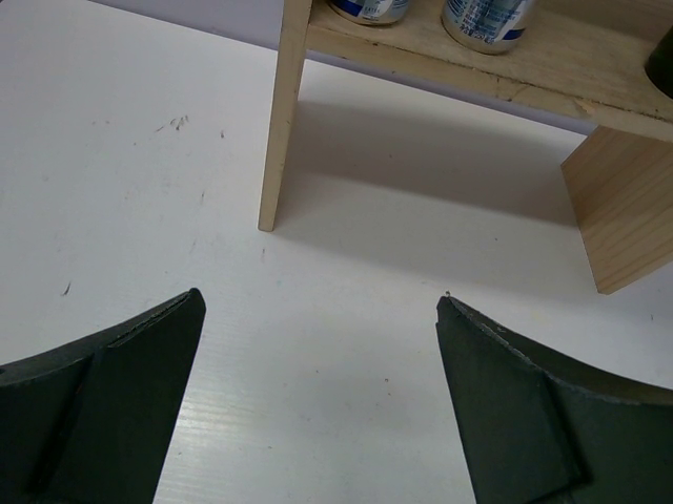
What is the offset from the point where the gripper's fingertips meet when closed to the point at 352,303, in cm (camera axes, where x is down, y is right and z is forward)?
(2.8, 2.3, 23.6)

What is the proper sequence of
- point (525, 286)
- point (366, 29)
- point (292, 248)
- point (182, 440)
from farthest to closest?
point (525, 286) → point (292, 248) → point (182, 440) → point (366, 29)

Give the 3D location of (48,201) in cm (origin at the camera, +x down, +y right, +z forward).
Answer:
(-4.9, -26.0, 37.0)

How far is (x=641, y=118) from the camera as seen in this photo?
261 millimetres

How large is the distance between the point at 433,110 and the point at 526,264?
243 mm

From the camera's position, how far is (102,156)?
0.41 meters

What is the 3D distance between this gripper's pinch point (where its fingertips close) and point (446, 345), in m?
0.05

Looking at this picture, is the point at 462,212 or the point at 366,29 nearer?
the point at 366,29

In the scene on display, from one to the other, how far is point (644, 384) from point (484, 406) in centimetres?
3.7

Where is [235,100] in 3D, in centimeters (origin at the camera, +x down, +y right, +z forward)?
(-18.2, -11.8, 48.3)

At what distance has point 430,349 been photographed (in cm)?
38.1

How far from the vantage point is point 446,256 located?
1.437ft

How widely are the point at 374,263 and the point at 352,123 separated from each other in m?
0.20

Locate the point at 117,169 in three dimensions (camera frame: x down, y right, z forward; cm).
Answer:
(-8.4, -21.4, 40.2)

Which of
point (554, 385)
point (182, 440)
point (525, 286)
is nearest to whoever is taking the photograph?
point (554, 385)

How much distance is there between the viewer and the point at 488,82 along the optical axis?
0.25 meters

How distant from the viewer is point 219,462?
0.30m

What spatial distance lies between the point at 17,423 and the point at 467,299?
0.40 meters

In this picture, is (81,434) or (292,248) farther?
(292,248)

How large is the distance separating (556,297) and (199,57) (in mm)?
506

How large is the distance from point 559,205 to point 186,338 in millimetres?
517

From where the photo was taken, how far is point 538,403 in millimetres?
75

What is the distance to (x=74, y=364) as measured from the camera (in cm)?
8.1

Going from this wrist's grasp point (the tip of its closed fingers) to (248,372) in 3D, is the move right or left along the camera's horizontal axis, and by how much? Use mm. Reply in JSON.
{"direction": "left", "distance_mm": 64}

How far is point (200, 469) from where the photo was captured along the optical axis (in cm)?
29.3

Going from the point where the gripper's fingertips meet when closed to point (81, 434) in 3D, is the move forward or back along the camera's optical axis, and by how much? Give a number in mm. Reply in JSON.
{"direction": "back", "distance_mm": 69}

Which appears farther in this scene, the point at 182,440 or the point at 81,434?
the point at 182,440
